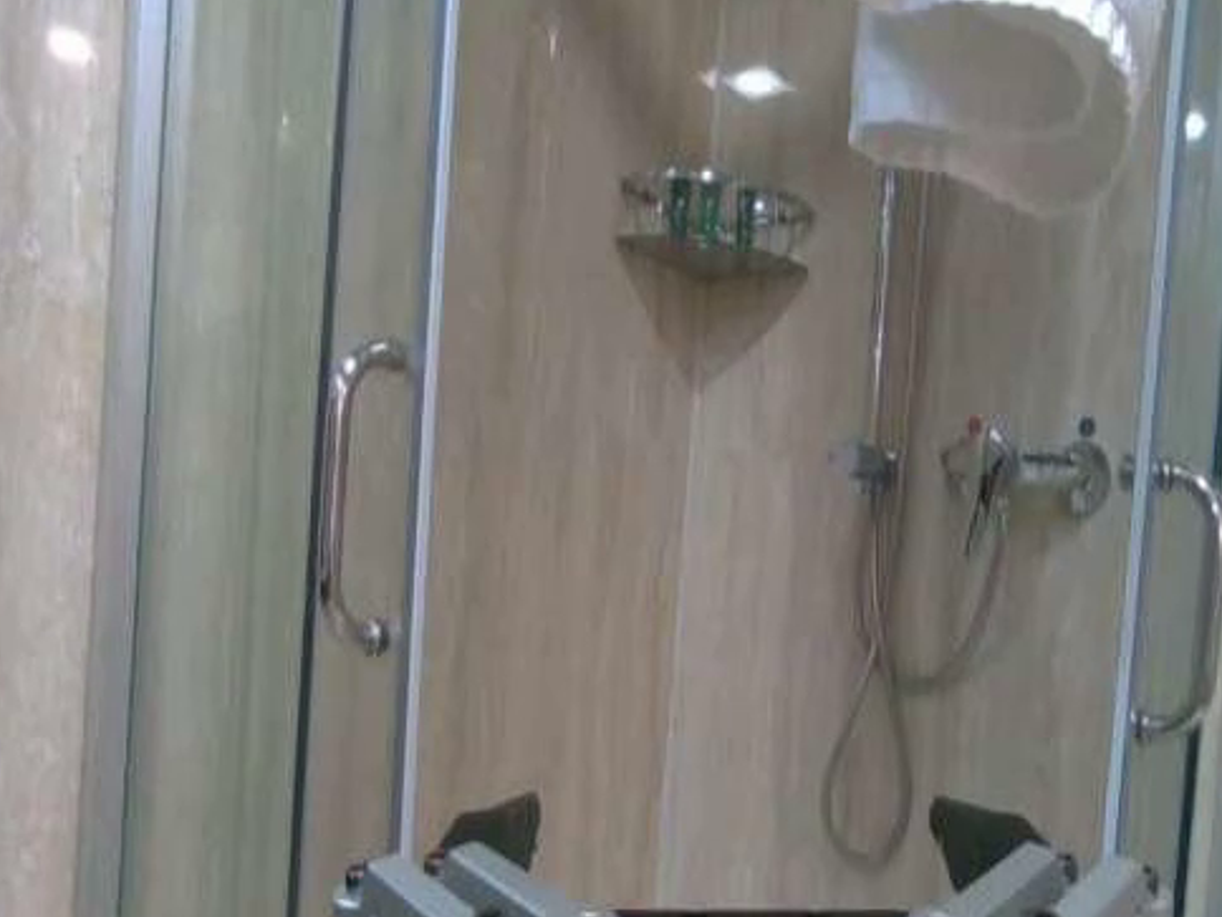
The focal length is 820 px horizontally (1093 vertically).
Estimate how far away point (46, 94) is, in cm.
72.7
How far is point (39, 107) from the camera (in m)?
0.723
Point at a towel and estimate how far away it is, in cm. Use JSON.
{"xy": [1003, 41], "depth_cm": 36.3}
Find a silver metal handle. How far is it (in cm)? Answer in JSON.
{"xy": [379, 357], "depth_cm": 46.2}
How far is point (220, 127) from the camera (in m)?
0.799
